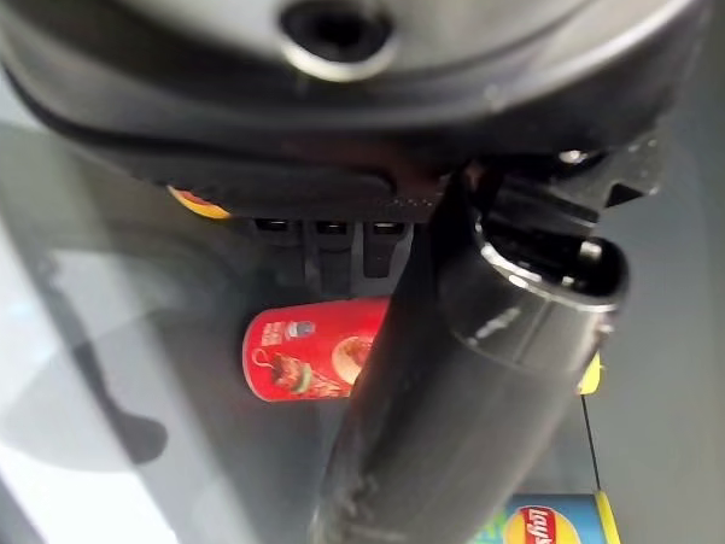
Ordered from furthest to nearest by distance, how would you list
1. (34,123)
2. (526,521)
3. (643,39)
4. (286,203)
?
(526,521), (34,123), (286,203), (643,39)

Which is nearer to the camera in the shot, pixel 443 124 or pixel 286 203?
pixel 443 124

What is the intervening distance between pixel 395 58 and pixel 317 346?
180 mm

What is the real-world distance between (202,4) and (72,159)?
18.5cm

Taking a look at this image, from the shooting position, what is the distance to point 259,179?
0.070 meters

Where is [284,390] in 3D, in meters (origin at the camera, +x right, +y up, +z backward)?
(-0.047, -0.072, -0.219)

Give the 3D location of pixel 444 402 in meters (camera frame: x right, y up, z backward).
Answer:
(0.014, -0.022, -0.060)

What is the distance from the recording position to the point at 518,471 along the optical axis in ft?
0.211

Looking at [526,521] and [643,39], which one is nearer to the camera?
[643,39]

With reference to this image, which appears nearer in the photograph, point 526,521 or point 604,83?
point 604,83

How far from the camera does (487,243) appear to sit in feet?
0.181

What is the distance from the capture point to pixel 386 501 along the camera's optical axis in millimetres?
68

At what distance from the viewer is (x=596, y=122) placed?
51 millimetres

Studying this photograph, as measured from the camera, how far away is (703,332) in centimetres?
28.7

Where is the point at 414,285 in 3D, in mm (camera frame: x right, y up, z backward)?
(9, -2, -65)

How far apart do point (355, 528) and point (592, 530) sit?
23.9 centimetres

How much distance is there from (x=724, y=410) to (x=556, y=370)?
0.390 meters

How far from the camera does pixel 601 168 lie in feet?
0.197

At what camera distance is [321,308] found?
0.223 meters

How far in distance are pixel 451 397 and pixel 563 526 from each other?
9.90 inches

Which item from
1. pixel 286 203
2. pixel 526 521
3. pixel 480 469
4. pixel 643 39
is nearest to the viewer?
pixel 643 39

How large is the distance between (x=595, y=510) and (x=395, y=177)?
0.277 m

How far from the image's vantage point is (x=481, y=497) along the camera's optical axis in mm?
65
